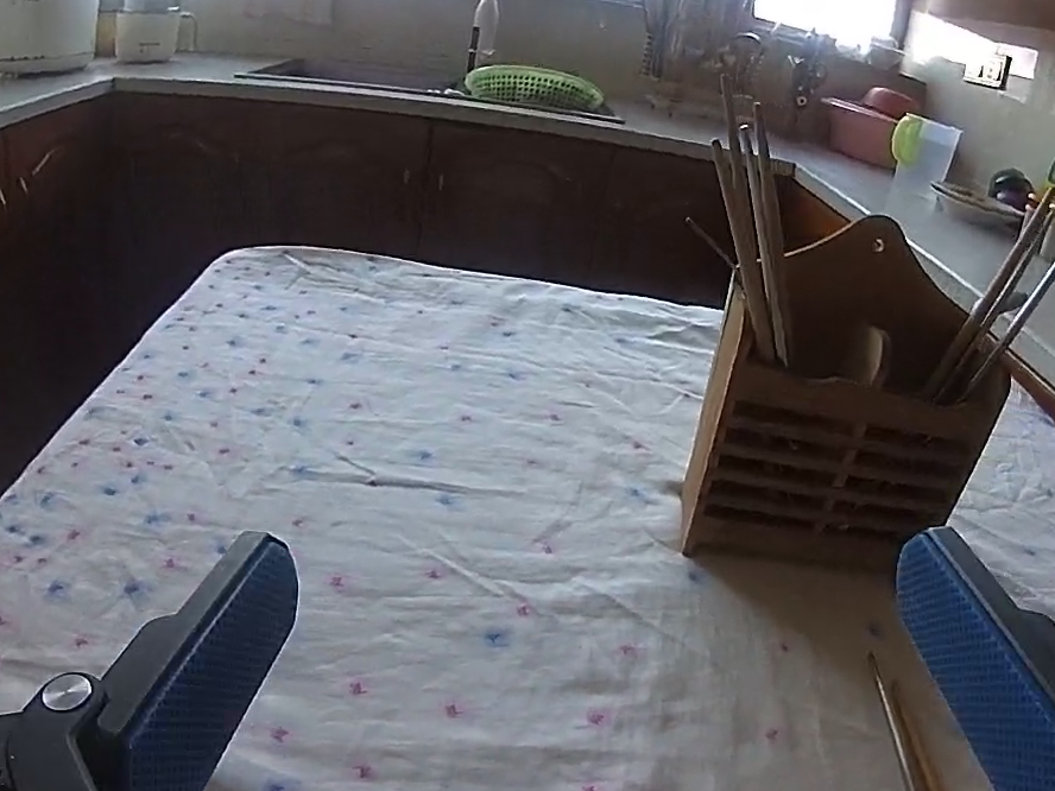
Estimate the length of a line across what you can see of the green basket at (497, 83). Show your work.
Real size ≈ 30.8 cm
Edge pixels: (465, 77), (603, 96)
Apparent size = √((603 - 465)² + (96 - 77)²) = 139 px
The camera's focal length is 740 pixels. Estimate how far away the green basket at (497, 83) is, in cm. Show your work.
Depth = focal length × real size / apparent size = 740 × 30.8 / 139 = 164.0 cm
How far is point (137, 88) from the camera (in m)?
1.272
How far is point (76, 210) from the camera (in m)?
1.231
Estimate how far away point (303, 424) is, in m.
0.441
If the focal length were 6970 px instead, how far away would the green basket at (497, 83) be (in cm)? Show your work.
Depth = focal length × real size / apparent size = 6970 × 30.8 / 139 = 1544.4 cm
